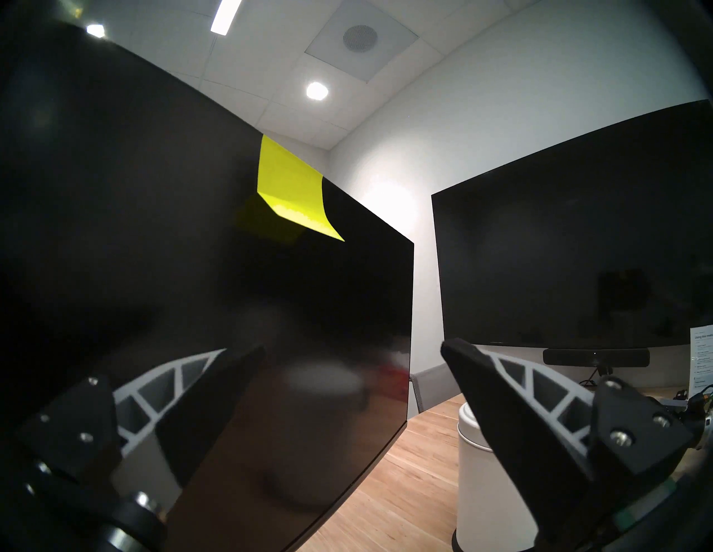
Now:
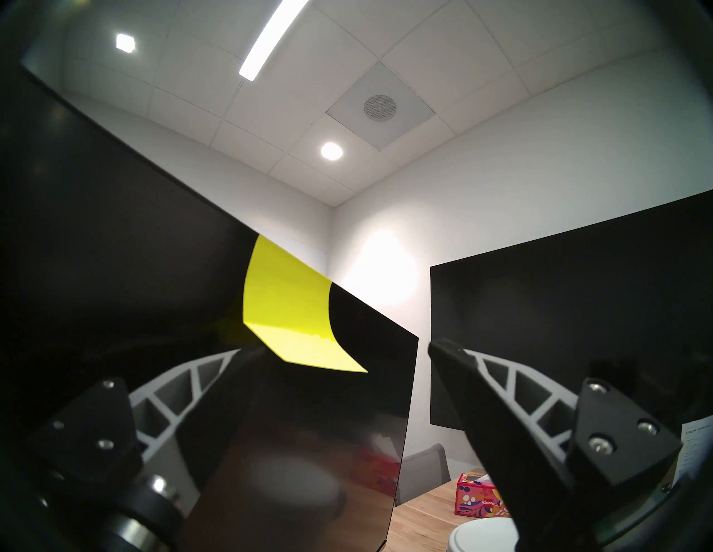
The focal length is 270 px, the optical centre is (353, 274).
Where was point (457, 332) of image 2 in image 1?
[465, 258]
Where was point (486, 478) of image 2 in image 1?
hidden
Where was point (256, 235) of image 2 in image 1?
[262, 132]
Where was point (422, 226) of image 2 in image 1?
[419, 155]
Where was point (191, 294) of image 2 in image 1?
[228, 165]
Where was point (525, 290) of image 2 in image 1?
[524, 205]
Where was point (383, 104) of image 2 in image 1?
[364, 34]
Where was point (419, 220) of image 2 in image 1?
[416, 149]
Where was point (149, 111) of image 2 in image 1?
hidden
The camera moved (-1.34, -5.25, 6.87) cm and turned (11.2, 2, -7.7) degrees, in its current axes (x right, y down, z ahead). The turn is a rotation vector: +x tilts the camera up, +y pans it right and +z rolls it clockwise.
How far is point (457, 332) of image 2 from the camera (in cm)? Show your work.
Same point in image 1: (465, 258)
Lens distortion: small
With the camera's turn undone = (465, 258) rotated by (-11.2, -2, 7.7) degrees = (453, 325)
Parallax in y = 325 - 332 = -7 px, too small to triangulate
Depth ~ 149.6 cm
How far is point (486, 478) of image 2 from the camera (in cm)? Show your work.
Same point in image 1: hidden, so can't triangulate
Depth ~ 85.4 cm
